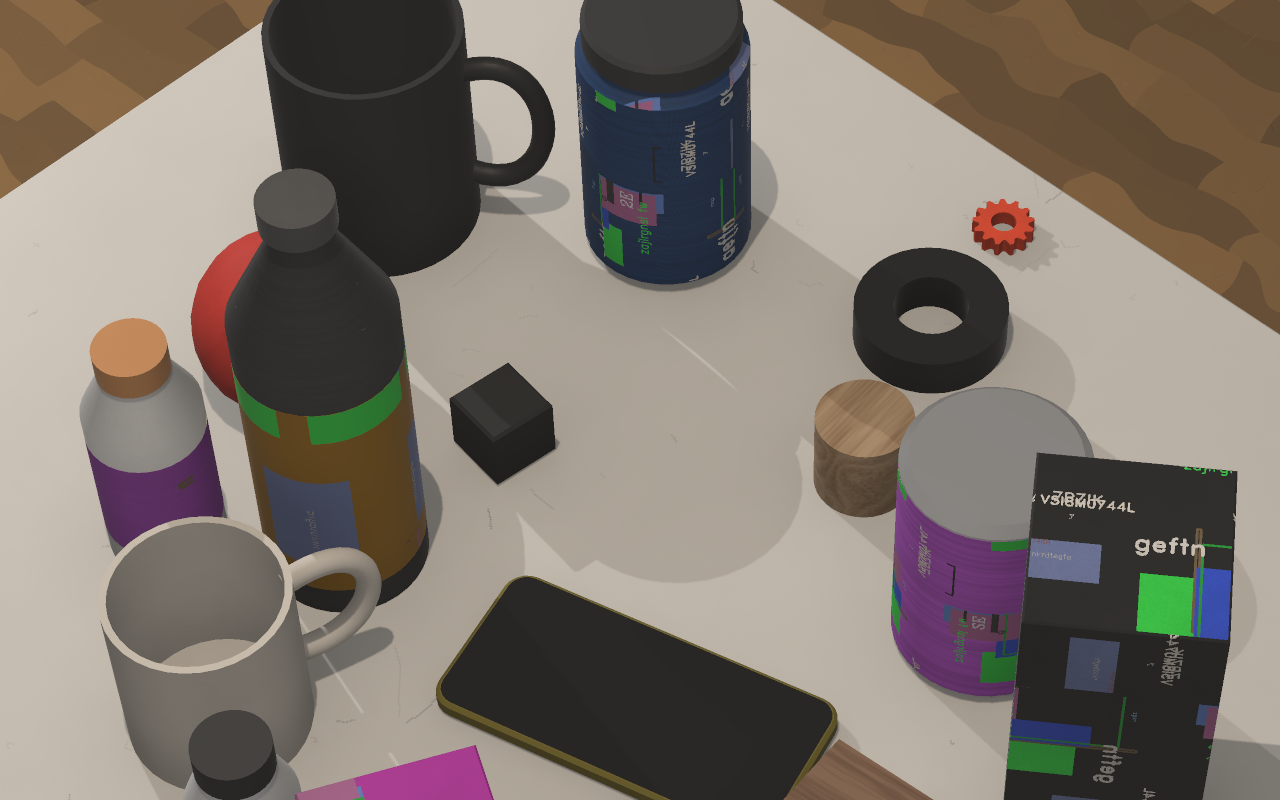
Is the gap between the camera and the cylinder at (860, 446) smaller than 1 m? Reply YES or NO. -> NO
how far apart the cylinder at (860, 446) and the surface at (1147, 310)
I need it in metres. Just the number. -> 0.17
Range to the surface at (754, 248), in metres? Just the number. -> 1.52
